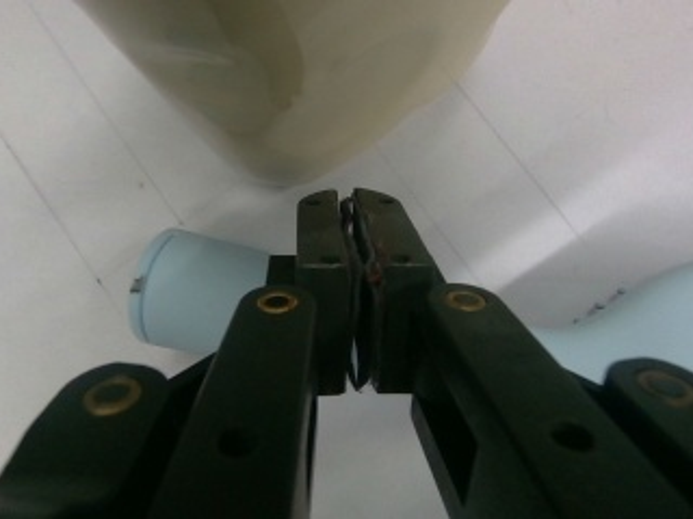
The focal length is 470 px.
Along the camera's viewing axis, point x=5, y=24 is fourteen centimetres out.
Given the handle at x=187, y=290 and point x=174, y=174, the farther one from the lens is point x=174, y=174.
Comparing how far point x=57, y=390 and point x=284, y=489 are from the camera, the farther is point x=57, y=390.
The range from the camera to point x=613, y=94 is fourteen centimetres.
